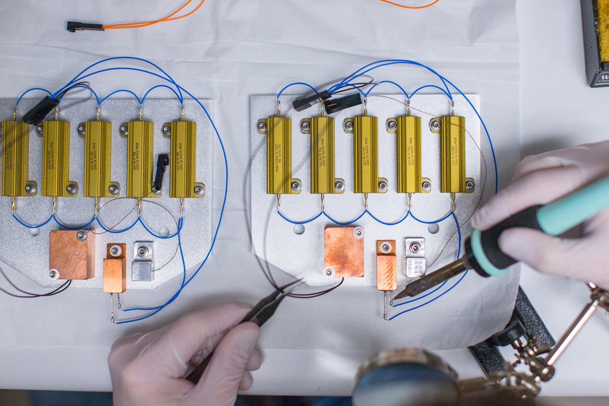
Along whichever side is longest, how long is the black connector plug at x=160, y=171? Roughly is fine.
0.03 meters
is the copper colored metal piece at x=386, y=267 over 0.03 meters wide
no
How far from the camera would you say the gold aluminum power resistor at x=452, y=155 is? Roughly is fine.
0.28 meters
